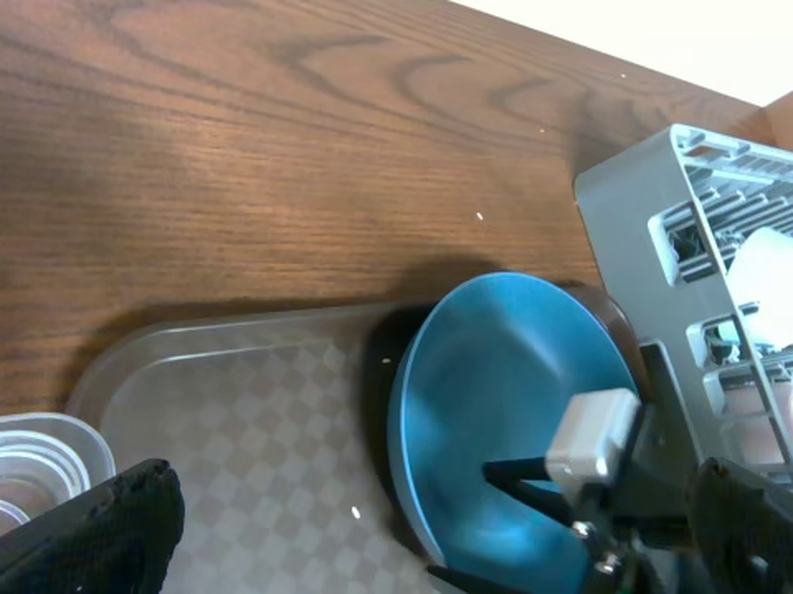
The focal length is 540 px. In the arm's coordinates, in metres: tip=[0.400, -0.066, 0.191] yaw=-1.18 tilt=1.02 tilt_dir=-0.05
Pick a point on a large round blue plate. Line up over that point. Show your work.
Large round blue plate: at (514, 348)
Spot straight below the gripper: (182, 514)
Error right in the picture ≈ 0.201 m
Error up in the picture ≈ 0.117 m
Picture right, in the arm's axes = (cos(yaw), sin(yaw)) = (cos(-1.18), sin(-1.18)) = (0.381, -0.925)
Picture up, in the arm's axes = (-sin(yaw), cos(yaw)) = (0.925, 0.381)
Move = error right × picture right + error up × picture up = 0.201 × (0.381, -0.925) + 0.117 × (0.925, 0.381) = (0.185, -0.141) m
Target = tip + move = (0.400, -0.066) + (0.185, -0.141) = (0.585, -0.207) m
Distance to move = √(0.185² + (-0.141)²) = 0.233 m
Lined up before the move (within 0.02 m)? 0.233 ≥ 0.02, so no
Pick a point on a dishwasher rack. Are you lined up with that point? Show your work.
Dishwasher rack: at (661, 274)
Spot straight below the gripper: (182, 514)
Error right in the picture ≈ 0.329 m
Error up in the picture ≈ 0.194 m
Picture right, in the arm's axes = (cos(yaw), sin(yaw)) = (cos(-1.18), sin(-1.18)) = (0.381, -0.925)
Picture up, in the arm's axes = (-sin(yaw), cos(yaw)) = (0.925, 0.381)
Move = error right × picture right + error up × picture up = 0.329 × (0.381, -0.925) + 0.194 × (0.925, 0.381) = (0.305, -0.230) m
Target = tip + move = (0.400, -0.066) + (0.305, -0.230) = (0.705, -0.296) m
Distance to move = √(0.305² + (-0.230)²) = 0.382 m
Lined up (within 0.02 m)? 0.382 ≥ 0.02, so no
